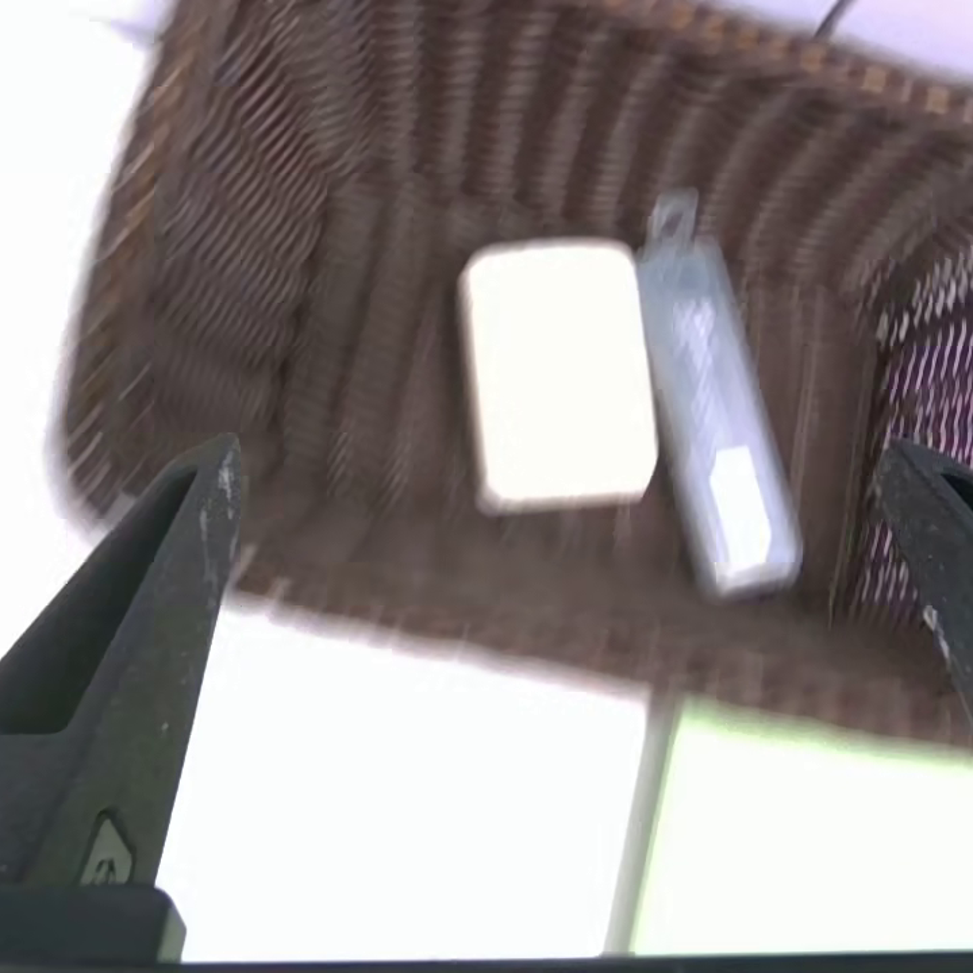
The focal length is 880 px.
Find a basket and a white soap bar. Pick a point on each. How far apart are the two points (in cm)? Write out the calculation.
Basket: at (370, 137), depth ≈ 33.1 cm
White soap bar: at (562, 407), depth ≈ 31.5 cm
Difference in the image plane ≈ 12.7 cm
Depth difference = 33.1 - 31.5 = 1.6 cm
Distance = sqrt(difference in the image plane^2 + depth difference^2) = sqrt(12.7^2 + 1.6^2) = 12.8 cm
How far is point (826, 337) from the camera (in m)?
0.359
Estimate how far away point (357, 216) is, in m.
0.339
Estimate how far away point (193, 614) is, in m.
0.103
